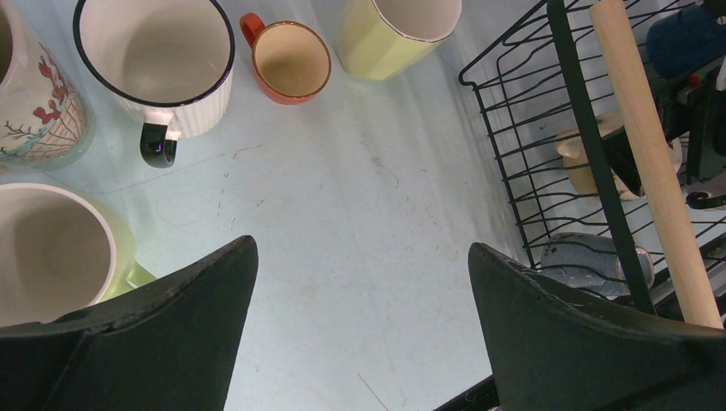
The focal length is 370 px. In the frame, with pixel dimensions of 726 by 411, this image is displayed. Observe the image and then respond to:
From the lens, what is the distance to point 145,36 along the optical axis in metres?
0.281

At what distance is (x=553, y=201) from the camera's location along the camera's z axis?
46.4 cm

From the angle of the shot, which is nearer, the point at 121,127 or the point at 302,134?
the point at 121,127

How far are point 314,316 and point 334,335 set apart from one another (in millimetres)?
27

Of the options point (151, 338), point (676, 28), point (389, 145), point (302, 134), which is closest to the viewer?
point (151, 338)

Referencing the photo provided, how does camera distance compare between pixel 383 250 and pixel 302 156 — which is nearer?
pixel 302 156

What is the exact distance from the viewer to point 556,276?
0.386 meters

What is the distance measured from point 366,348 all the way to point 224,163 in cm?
22.1

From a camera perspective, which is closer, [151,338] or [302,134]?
[151,338]

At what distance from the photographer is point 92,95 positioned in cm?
29.2

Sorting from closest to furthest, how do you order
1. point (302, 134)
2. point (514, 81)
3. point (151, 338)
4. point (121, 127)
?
1. point (151, 338)
2. point (121, 127)
3. point (302, 134)
4. point (514, 81)

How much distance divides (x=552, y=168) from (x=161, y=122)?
423mm

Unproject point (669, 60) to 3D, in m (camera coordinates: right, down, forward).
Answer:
(0.419, -0.202, 0.502)

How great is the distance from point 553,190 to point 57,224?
506mm

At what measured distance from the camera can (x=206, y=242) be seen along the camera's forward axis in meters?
0.315

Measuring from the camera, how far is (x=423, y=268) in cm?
39.1

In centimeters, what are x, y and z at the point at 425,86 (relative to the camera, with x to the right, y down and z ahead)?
(6.7, -13.4, 40.7)

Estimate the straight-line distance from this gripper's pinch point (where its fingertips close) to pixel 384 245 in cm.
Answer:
22.9

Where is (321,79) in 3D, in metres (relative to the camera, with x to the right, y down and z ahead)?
(-0.037, -0.110, 0.316)

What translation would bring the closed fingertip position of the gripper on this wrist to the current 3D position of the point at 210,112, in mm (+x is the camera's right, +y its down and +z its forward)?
(-113, -87, 121)

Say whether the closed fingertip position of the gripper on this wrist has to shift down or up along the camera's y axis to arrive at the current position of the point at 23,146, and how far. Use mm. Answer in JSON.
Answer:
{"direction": "up", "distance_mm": 52}

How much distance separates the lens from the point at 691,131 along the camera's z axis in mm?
266

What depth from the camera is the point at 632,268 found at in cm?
29.0

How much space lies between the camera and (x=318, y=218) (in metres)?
0.353

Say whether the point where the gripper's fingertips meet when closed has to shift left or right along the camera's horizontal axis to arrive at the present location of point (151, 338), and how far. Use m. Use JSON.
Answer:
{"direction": "left", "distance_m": 0.044}

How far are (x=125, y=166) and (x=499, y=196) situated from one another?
38.0 centimetres

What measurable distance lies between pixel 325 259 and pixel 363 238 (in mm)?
43
